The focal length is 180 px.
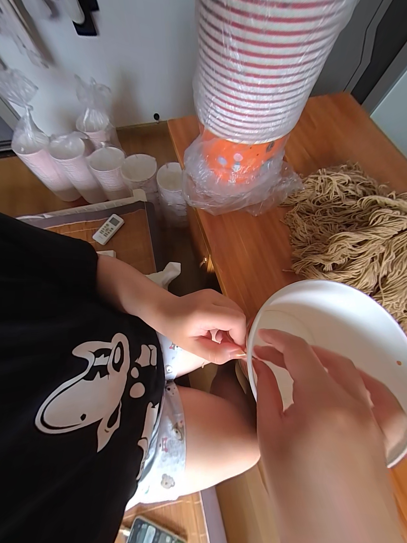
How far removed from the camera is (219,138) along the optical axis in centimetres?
27.4

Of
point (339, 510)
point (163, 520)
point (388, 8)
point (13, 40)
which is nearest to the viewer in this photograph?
point (339, 510)

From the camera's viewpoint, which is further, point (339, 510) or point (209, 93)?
point (209, 93)

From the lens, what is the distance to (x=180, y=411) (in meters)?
0.45

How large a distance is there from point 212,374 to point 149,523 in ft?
1.32

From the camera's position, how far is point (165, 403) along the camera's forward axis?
0.45 metres

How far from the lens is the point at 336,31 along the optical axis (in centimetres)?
19.2

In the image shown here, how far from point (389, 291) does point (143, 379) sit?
448 millimetres

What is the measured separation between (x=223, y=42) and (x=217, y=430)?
68.2cm

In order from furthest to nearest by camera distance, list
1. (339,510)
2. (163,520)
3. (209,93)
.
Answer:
(163,520) > (209,93) > (339,510)

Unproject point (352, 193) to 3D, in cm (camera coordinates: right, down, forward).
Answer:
(29.0, -15.3, 35.2)

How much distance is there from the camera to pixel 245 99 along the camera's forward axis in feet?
0.73

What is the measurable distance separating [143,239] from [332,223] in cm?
61.4

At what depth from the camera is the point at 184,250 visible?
42.80 inches

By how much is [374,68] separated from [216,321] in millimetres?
1136

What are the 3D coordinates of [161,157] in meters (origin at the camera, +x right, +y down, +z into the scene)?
(-0.339, -0.909, 1.448)

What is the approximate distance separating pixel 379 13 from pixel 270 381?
1219mm

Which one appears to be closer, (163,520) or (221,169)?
(221,169)

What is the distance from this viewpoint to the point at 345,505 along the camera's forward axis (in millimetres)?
90

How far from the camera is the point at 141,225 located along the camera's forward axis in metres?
0.72

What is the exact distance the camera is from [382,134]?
72.4 cm

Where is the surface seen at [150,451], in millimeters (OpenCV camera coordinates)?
(-115, 387, 389)
